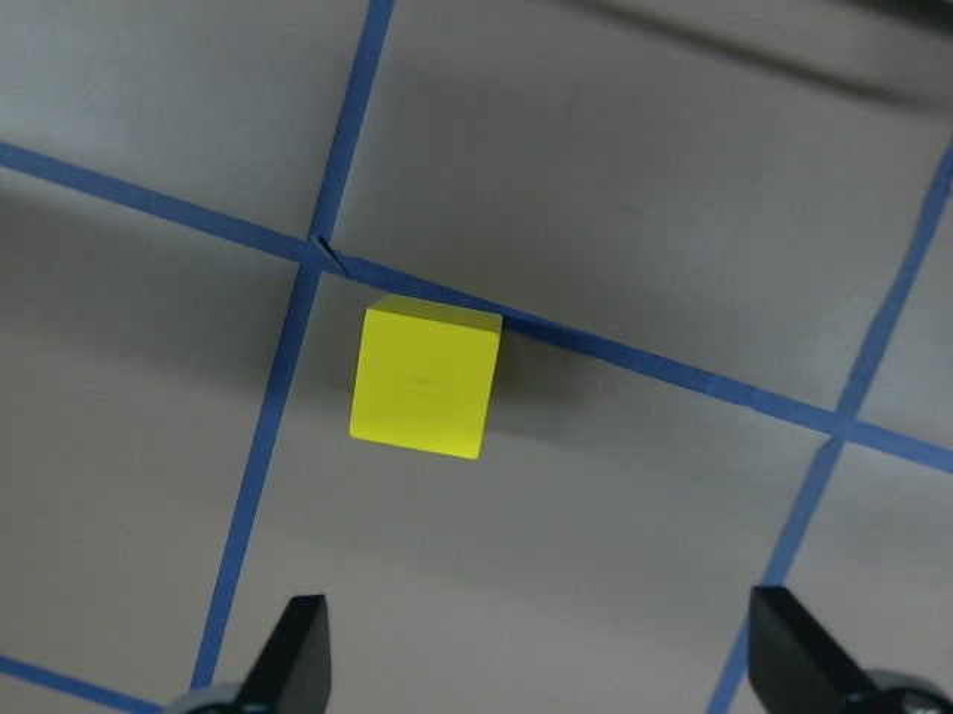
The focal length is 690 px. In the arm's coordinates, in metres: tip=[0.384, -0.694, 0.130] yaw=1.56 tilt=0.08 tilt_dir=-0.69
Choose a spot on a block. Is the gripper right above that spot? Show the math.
Block: at (428, 353)
Going straight down, the gripper lands at: (526, 437)
Gap right in the picture ≈ -0.035 m
Gap up in the picture ≈ 0.046 m
Picture right, in the arm's axes = (cos(yaw), sin(yaw)) = (cos(1.56), sin(1.56)) = (0.011, 1.000)
Picture up, in the arm's axes = (-sin(yaw), cos(yaw)) = (-1.000, 0.011)
Move = gap right * picture right + gap up * picture up = -0.035 * (0.011, 1.000) + 0.046 * (-1.000, 0.011) = (-0.046, -0.034) m
Target = tip + move = (0.384, -0.694) + (-0.046, -0.034) = (0.338, -0.728) m
Length of the move = sqrt((-0.046)^2 + (-0.034)^2) = 0.057 m
Lined up (within 0.02 m)? 0.057 >= 0.02, so no
